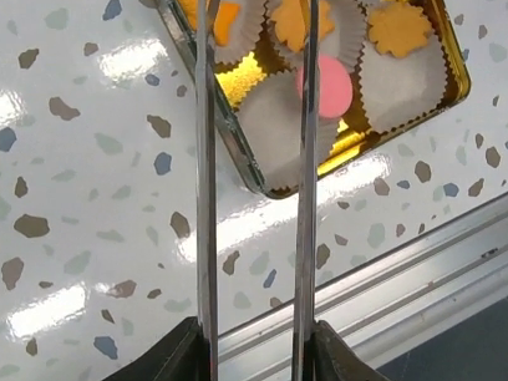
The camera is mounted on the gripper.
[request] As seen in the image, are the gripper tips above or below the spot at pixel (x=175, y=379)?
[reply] Above.
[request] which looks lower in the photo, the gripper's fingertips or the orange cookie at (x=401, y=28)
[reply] The gripper's fingertips.
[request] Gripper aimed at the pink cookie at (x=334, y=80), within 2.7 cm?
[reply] No.
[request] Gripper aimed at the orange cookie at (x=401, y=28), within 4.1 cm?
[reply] No.
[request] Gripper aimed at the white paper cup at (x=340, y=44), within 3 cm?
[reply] No.
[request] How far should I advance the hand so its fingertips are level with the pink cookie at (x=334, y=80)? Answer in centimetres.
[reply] 22.7 cm.
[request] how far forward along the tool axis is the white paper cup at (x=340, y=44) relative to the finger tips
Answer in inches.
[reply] 10.0 in.
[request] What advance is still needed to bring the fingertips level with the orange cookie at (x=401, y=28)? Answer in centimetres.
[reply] 27.0 cm.
